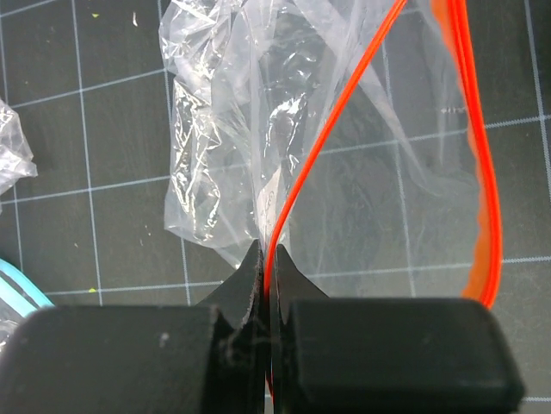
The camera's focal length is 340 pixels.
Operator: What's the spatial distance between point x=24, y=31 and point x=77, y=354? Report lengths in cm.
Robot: roughly 48.6 centimeters
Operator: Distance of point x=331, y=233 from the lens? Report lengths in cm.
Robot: It's roughly 29.7 centimeters from the lens.
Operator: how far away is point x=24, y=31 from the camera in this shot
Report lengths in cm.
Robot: Roughly 37.8 centimeters from the viewpoint.
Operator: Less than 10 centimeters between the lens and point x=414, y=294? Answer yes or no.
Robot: No.
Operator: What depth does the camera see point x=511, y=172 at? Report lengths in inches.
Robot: Somewhere near 10.3 inches.
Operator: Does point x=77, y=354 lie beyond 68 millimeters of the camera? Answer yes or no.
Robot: No.
